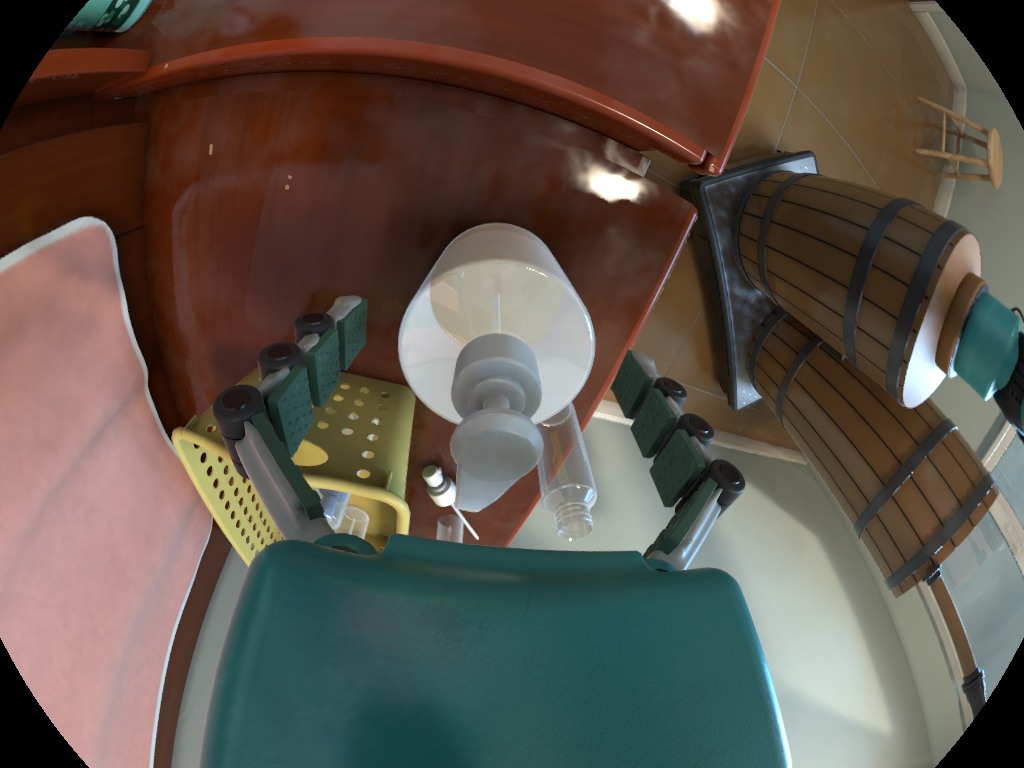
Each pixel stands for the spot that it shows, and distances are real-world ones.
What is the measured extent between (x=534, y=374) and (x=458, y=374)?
0.025 metres

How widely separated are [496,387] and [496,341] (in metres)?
0.017

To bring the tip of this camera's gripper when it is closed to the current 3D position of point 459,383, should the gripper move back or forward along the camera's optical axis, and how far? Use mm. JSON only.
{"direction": "back", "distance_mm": 37}

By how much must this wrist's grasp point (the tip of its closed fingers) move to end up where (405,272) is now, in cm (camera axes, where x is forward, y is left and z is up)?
(6.2, 6.3, 5.6)

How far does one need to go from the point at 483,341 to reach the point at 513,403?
0.024m

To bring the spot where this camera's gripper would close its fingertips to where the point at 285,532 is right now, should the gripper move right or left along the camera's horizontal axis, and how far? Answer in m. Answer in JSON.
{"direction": "left", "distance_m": 0.039}

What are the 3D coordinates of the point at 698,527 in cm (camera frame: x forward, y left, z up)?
(7.3, -4.7, -3.6)

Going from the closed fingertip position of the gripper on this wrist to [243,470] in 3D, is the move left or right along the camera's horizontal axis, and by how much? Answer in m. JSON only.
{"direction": "left", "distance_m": 0.068}

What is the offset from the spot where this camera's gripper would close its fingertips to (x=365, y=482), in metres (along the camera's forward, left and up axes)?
(0.020, 0.072, -0.070)

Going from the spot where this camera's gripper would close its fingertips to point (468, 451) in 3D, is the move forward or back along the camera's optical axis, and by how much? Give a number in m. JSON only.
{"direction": "back", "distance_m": 0.057}

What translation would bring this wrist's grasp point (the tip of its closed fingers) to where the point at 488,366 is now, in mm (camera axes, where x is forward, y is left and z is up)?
(-40, 1, -12)

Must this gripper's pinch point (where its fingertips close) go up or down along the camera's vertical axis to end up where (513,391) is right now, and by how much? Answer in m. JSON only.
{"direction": "down", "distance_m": 0.020}

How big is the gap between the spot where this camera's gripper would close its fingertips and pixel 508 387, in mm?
43

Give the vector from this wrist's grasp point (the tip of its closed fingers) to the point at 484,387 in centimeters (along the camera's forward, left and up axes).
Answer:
(-3.9, 0.2, -1.8)

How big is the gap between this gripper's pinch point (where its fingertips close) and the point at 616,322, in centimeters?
12.3

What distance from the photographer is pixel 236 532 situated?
214mm

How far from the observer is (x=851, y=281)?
1.188 feet

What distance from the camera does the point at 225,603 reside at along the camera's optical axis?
33.8 cm

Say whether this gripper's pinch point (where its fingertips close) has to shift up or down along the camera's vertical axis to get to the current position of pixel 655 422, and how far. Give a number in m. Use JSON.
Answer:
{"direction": "down", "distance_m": 0.032}

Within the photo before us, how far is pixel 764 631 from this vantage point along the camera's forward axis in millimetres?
569
